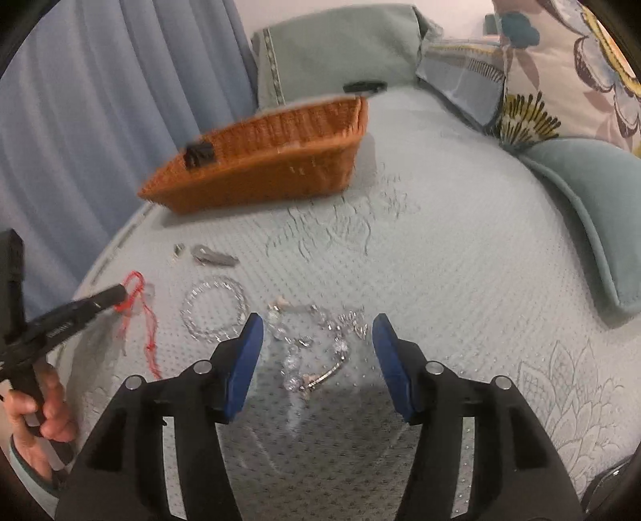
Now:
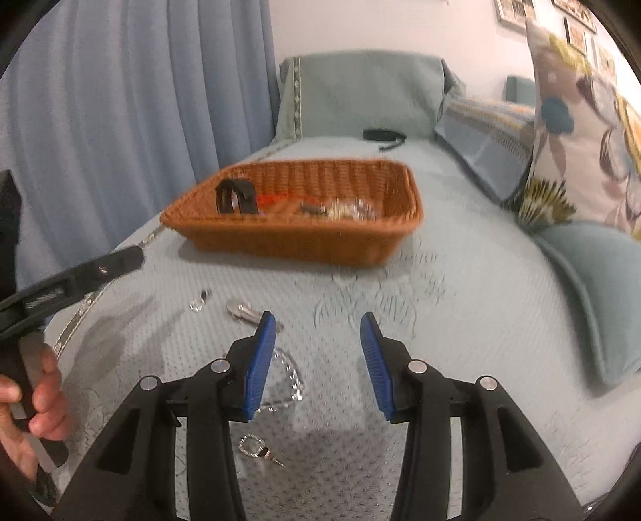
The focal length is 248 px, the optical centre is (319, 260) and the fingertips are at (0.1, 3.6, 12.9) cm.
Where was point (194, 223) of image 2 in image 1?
[164, 189]
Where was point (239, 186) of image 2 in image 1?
[199, 147]
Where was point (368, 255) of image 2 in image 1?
[320, 183]
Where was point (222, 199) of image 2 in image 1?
[191, 165]
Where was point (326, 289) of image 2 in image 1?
[281, 222]
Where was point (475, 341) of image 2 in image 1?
[444, 255]
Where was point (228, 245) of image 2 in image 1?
[198, 203]
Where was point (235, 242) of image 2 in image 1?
[204, 199]
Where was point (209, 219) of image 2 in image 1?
[175, 180]
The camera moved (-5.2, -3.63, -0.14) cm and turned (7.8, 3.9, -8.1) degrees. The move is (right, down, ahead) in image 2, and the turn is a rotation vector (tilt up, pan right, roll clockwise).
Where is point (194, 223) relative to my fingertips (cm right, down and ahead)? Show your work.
In image 1: (164, 189)
Lens distortion: too large to triangulate
Depth by eye ~ 22.3 cm
Right of the camera ~ -12.5 cm
Down from the camera ~ -3.7 cm
From the fingertips = (right, down, depth) - fingertips = (-12.5, -3.7, 22.3) - (0.1, 3.6, 12.9) = (-12.6, -7.3, 9.4) cm
Would closing now pinch that exact spot? no
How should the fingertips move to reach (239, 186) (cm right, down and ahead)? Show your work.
In image 1: (199, 147)
Lens distortion: too large to triangulate
Depth by eye ~ 24.8 cm
Right of the camera ~ -8.6 cm
Down from the camera ~ -8.0 cm
From the fingertips = (right, down, depth) - fingertips = (-8.6, -8.0, 24.8) - (0.1, 3.6, 12.9) = (-8.7, -11.6, 11.9) cm
Would closing now pinch that exact spot? no
